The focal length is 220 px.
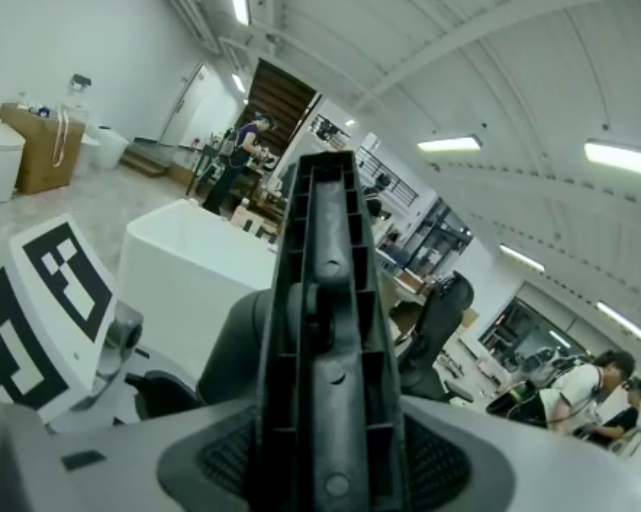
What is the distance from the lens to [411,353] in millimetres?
1185

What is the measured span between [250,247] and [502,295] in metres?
5.568

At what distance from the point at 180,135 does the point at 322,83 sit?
3.760 m

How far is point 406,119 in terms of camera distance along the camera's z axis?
3144 mm

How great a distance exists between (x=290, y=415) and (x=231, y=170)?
119.53 inches

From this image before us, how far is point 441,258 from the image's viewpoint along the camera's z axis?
483.5cm

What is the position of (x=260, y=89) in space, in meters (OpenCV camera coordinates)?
(-1.245, -3.406, 3.956)

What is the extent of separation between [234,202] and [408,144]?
10.946 feet

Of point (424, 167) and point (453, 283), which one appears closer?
point (453, 283)

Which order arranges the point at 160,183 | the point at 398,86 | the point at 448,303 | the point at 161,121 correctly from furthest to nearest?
the point at 161,121 > the point at 160,183 > the point at 398,86 > the point at 448,303

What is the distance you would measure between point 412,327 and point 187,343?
2.357 meters

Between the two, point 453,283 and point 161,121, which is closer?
point 453,283

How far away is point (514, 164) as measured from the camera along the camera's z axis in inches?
84.58

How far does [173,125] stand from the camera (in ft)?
13.996

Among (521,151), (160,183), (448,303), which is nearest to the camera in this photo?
(448,303)

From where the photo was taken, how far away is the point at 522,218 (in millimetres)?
2922

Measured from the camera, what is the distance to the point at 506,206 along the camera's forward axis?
3.071 m

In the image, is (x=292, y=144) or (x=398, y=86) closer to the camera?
(x=398, y=86)

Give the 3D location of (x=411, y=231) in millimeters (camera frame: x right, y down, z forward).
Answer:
(2274, -659, 5291)

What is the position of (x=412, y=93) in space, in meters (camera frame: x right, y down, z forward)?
(1.149, -2.166, 2.447)

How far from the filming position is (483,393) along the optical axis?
270.3cm

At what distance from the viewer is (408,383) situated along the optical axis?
106.0 cm

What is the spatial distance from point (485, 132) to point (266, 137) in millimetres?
3947
